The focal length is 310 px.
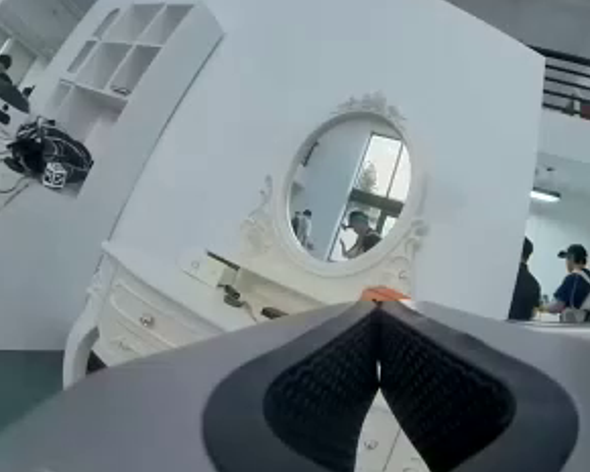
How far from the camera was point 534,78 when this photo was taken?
88.9 cm

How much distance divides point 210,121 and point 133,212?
58.4 centimetres

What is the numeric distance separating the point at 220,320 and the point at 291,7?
161.8cm

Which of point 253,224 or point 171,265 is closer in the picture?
point 171,265

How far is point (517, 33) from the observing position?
10.882ft

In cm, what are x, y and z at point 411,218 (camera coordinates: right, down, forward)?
(37.9, -4.7, 96.3)

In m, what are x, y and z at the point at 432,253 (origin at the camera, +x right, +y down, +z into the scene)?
(0.430, 0.070, 0.930)

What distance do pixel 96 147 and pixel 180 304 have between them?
4.202ft

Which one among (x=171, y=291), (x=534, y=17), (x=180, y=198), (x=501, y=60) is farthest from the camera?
(x=534, y=17)

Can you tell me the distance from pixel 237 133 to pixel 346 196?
60.3cm

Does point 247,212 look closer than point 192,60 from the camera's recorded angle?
Yes

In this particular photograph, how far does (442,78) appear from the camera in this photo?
1042 mm

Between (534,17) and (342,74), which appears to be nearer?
(342,74)

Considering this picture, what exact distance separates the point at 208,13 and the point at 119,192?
41.02 inches

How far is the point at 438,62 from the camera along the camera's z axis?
1059 mm

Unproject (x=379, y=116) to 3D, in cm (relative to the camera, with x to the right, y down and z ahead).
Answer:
(31.2, -44.8, 107.3)

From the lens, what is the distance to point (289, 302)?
1078 mm

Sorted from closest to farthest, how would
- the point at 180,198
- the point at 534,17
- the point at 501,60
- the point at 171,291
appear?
the point at 171,291 → the point at 501,60 → the point at 180,198 → the point at 534,17

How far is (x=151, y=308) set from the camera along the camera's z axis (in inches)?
31.32

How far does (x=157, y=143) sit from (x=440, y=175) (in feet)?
4.526

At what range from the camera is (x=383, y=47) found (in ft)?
3.842

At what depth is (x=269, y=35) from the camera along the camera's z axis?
143.4cm

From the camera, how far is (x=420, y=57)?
3.591 ft
